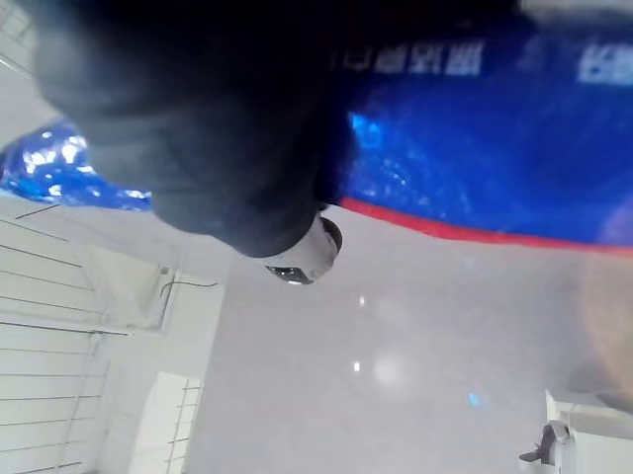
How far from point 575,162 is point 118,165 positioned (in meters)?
0.097

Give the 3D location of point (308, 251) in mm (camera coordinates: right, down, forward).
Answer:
(0, 1, 108)

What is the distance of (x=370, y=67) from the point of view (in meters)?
0.067

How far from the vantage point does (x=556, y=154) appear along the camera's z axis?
0.204 ft

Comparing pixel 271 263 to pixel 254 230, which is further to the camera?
pixel 271 263

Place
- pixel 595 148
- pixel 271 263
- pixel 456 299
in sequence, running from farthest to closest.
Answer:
pixel 456 299 > pixel 271 263 > pixel 595 148

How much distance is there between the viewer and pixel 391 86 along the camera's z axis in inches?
2.67

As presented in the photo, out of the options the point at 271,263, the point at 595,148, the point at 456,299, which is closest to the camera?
the point at 595,148

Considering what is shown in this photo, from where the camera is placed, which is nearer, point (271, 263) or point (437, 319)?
point (271, 263)

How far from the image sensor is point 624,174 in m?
0.061

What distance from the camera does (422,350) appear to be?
1159 millimetres

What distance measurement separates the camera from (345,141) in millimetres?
78

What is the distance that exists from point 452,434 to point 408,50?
4.407 ft

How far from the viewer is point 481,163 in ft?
0.229

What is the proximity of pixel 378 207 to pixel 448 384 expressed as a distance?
1.248 meters

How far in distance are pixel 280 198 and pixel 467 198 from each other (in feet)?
0.157

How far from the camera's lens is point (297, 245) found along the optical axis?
101 mm

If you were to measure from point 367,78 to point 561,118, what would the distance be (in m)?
0.040

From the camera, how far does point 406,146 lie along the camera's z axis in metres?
0.075

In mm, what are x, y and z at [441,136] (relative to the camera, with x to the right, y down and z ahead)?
(31, -26, 70)

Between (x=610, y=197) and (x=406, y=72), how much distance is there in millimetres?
54

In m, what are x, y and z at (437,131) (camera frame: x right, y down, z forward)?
(0.030, -0.027, 0.070)

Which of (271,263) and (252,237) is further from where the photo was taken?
(271,263)
